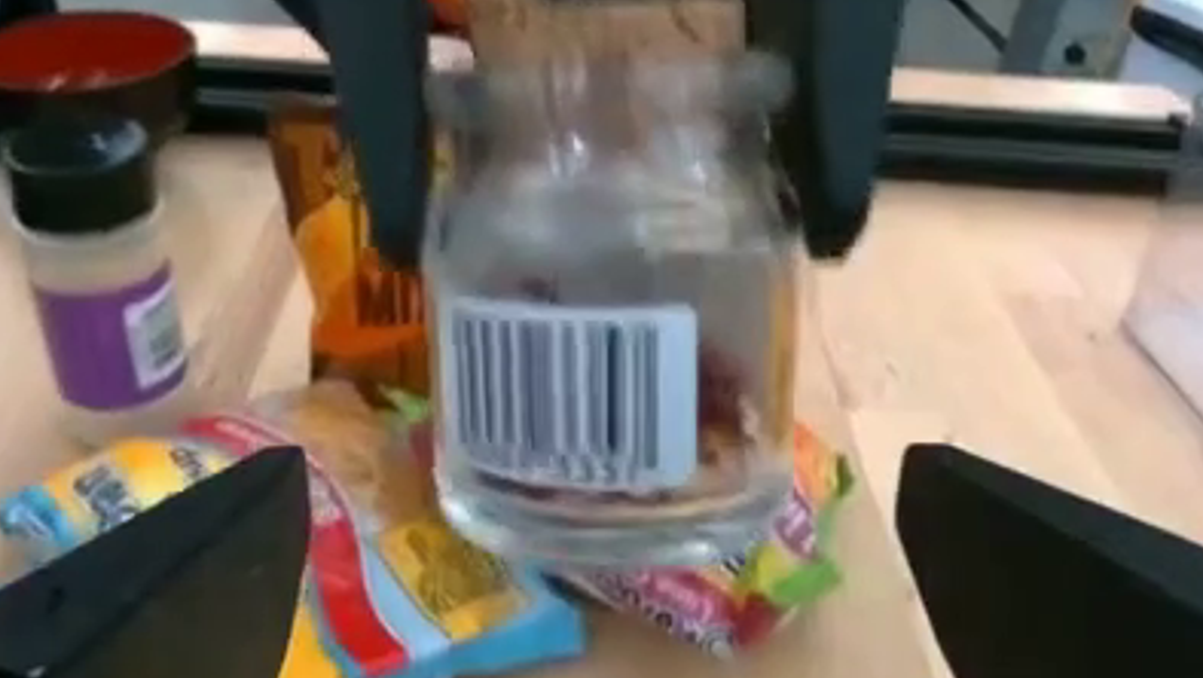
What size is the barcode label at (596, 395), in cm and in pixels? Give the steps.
True size ≈ 2.5 cm
Edge pixels: (441, 389), (694, 400)
Apparent size = √((694 - 441)² + (400 - 389)²) = 253 px
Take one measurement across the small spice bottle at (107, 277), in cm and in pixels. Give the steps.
True size ≈ 4.2 cm
Edge pixels: (34, 291), (169, 266)
Apparent size = √((169 - 34)² + (291 - 266)²) = 137 px
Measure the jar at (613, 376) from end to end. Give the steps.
True size ≈ 4.9 cm
Edge pixels: (607, 59), (618, 563)
Apparent size = √((618 - 607)² + (563 - 59)²) = 504 px
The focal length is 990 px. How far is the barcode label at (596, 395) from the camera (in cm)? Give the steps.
Distance from the camera = focal length × true size / apparent size = 990 × 2.5 / 253 = 9.8 cm
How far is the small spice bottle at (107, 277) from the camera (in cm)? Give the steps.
Distance from the camera = focal length × true size / apparent size = 990 × 4.2 / 137 = 30.4 cm
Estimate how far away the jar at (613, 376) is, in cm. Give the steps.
Distance from the camera = focal length × true size / apparent size = 990 × 4.9 / 504 = 9.6 cm
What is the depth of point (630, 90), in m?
0.090
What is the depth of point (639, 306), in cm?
9.2
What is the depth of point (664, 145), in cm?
9.1
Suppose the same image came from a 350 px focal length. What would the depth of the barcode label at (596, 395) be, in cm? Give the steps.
Distance from the camera = focal length × true size / apparent size = 350 × 2.5 / 253 = 3.5 cm
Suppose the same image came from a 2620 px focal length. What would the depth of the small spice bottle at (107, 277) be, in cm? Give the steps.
Distance from the camera = focal length × true size / apparent size = 2620 × 4.2 / 137 = 80.3 cm
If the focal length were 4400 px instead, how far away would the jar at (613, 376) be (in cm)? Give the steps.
Distance from the camera = focal length × true size / apparent size = 4400 × 4.9 / 504 = 42.8 cm
